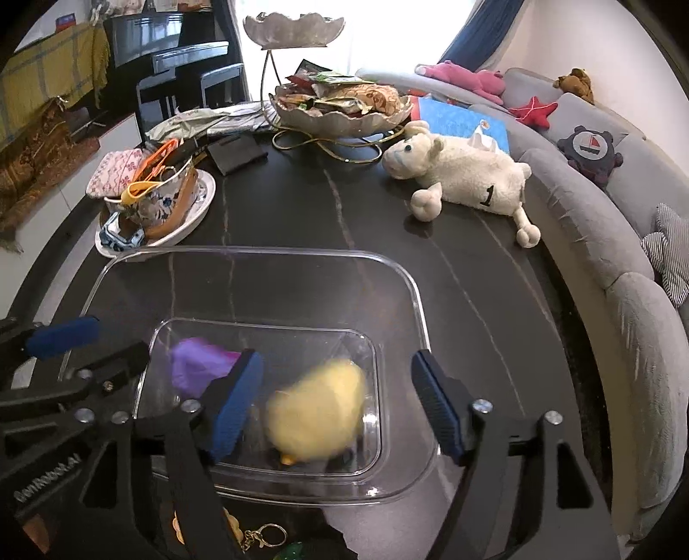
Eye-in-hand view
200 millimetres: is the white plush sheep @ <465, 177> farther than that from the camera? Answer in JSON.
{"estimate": true}
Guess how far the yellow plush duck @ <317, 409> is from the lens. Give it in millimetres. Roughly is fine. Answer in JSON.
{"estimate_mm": 125}
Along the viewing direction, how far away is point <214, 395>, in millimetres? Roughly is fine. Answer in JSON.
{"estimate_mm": 78}
